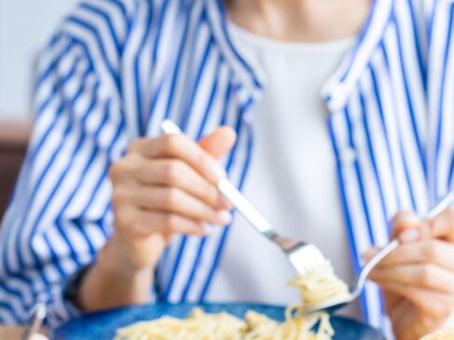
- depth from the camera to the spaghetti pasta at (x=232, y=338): 1.57 m
